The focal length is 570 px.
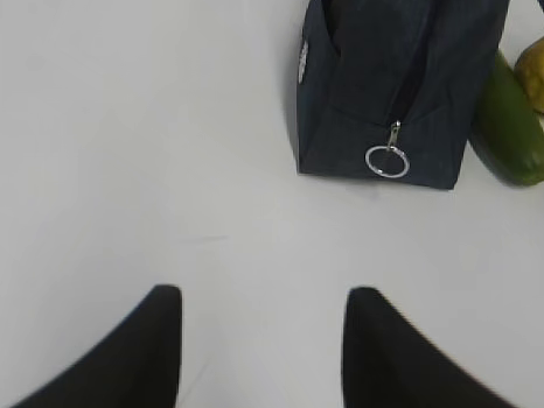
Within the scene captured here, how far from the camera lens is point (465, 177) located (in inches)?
17.34

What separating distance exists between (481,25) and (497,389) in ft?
0.694

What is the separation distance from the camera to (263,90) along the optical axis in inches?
19.57

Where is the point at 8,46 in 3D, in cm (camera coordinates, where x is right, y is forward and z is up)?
(-25.0, 53.1, 15.0)

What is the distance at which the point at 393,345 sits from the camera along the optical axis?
0.311 ft

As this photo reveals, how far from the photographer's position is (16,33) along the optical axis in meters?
0.542

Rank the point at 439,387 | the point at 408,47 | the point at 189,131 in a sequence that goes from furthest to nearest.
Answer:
the point at 189,131 > the point at 408,47 > the point at 439,387

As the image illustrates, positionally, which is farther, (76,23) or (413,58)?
(76,23)

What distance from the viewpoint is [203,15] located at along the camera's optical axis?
0.563m

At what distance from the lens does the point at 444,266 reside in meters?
0.394

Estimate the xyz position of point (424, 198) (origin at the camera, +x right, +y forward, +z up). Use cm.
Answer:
(11.2, 42.8, 0.4)

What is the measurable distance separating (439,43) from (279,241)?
6.56 inches

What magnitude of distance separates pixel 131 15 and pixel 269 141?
221mm

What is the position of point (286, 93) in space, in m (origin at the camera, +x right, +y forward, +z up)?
(0.013, 0.494, 0.096)

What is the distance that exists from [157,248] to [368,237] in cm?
14.7

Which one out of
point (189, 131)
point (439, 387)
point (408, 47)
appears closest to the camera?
point (439, 387)

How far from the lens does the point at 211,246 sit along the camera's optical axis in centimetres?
39.9

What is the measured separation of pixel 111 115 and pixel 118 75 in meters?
0.053

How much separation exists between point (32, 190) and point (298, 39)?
27.8 centimetres

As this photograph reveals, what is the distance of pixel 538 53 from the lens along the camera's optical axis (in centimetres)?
45.9

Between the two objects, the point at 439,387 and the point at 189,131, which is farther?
the point at 189,131

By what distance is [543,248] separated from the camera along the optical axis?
1.325 ft
